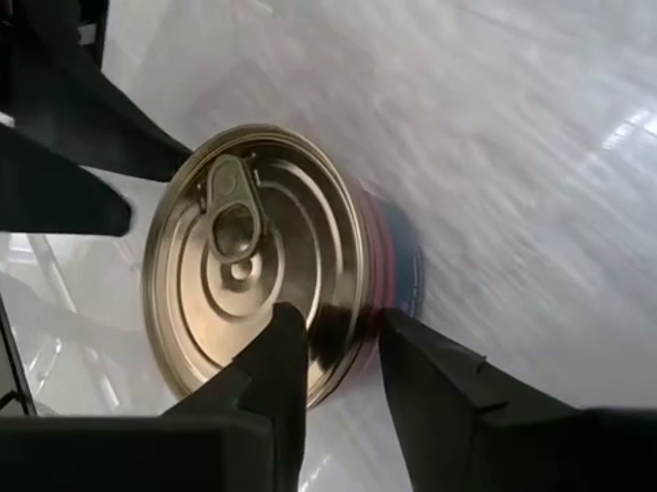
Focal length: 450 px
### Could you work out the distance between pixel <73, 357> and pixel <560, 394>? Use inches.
~10.0 in

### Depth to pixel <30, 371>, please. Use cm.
Roughly 28.2 cm.

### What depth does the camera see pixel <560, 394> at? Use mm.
Looks like 115 mm.

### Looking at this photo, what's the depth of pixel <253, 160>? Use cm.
Maybe 13.0 cm.

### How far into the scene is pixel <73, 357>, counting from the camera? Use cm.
25.3 cm from the camera.

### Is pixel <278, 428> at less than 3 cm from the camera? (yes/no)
no

